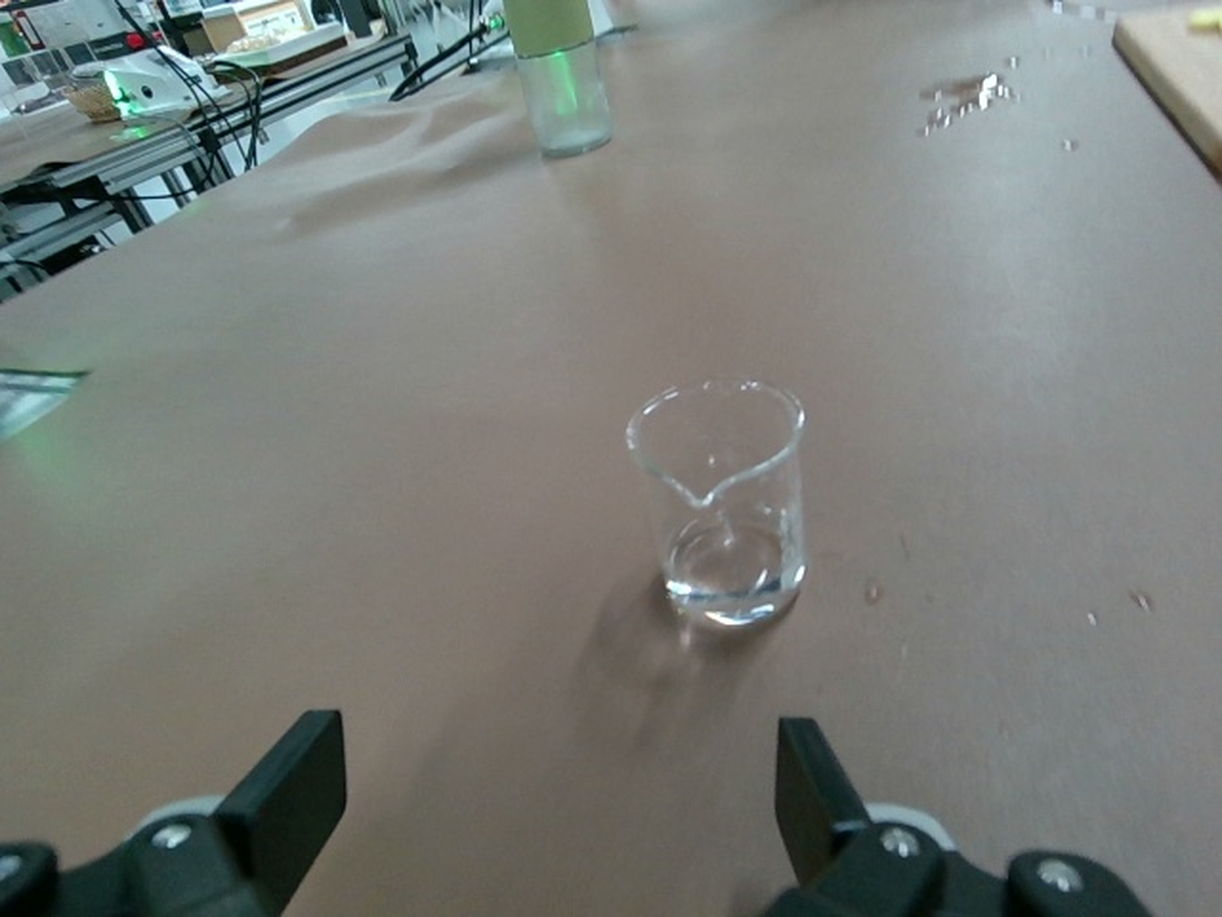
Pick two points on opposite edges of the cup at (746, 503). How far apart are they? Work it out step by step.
Actual size ≈ 5.4 cm
Opposite edges: (649, 505), (801, 503)
Size in the image = √((801 - 649)² + (505 - 503)²) = 152 px
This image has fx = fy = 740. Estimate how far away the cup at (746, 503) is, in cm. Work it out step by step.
Distance = focal length × actual size / size in the image = 740 × 5.4 / 152 = 26.3 cm
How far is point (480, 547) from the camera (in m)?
0.271
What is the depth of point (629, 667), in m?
0.216
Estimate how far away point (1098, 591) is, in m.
0.204
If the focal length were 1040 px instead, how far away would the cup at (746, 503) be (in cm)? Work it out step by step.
Distance = focal length × actual size / size in the image = 1040 × 5.4 / 152 = 36.9 cm
